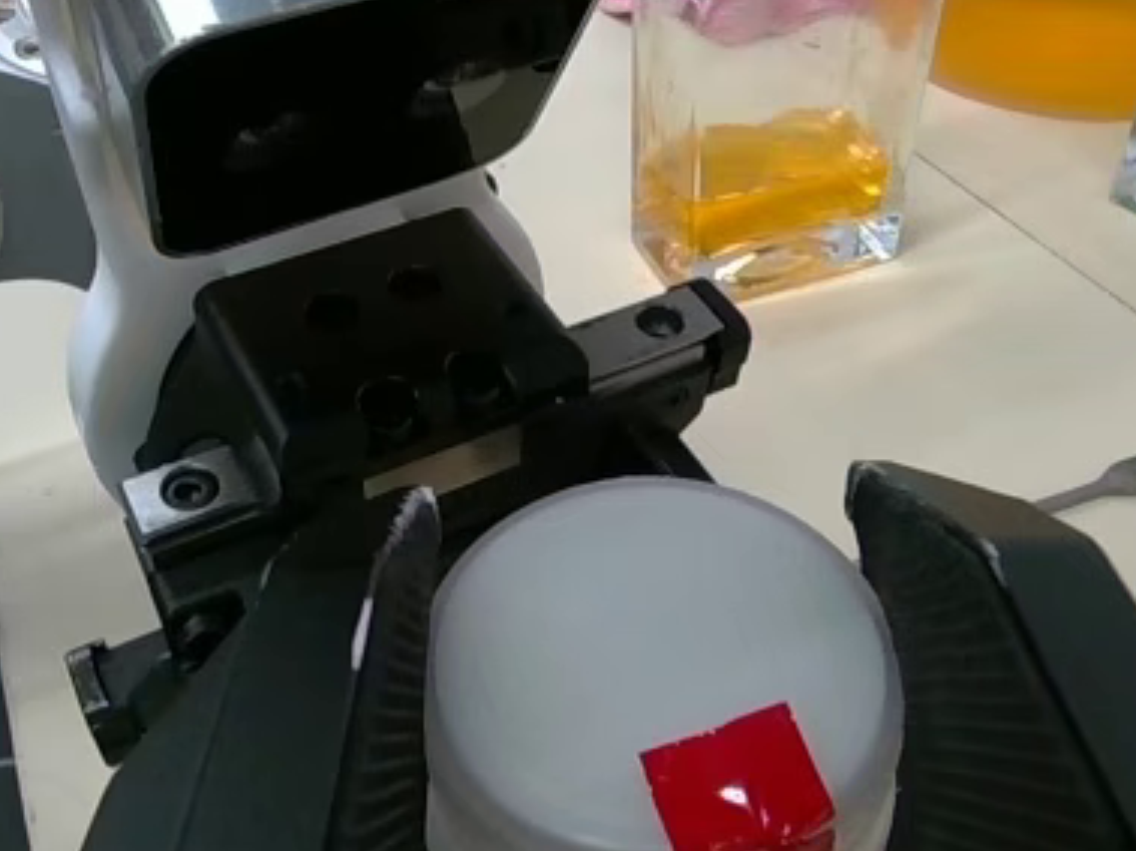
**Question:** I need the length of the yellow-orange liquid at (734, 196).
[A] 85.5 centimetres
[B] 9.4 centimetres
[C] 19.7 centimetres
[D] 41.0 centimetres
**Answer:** B

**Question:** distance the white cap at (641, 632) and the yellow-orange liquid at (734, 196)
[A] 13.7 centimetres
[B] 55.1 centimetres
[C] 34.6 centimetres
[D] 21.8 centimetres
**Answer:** C

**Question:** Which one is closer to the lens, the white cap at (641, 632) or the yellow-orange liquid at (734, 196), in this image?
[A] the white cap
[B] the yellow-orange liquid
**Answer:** A

